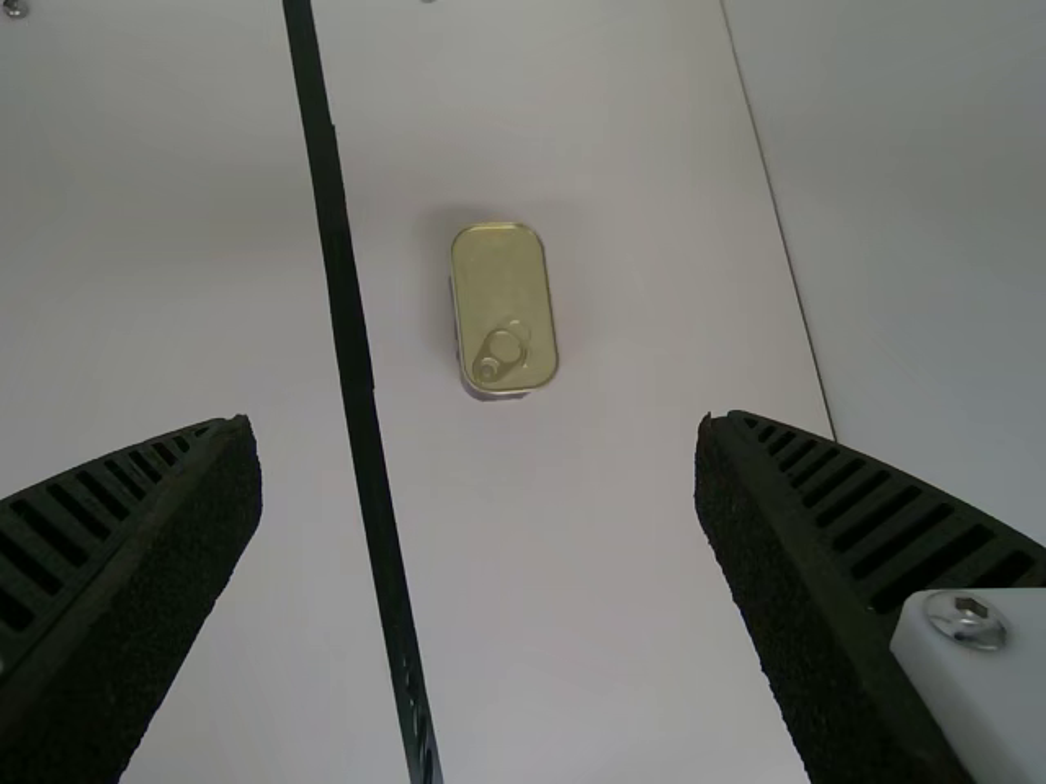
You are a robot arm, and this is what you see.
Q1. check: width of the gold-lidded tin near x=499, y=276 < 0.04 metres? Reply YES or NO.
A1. NO

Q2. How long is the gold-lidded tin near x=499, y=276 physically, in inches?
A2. That's around 4.0 inches.

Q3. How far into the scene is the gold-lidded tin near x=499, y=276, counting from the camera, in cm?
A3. The gold-lidded tin near x=499, y=276 sits about 37.0 centimetres away.

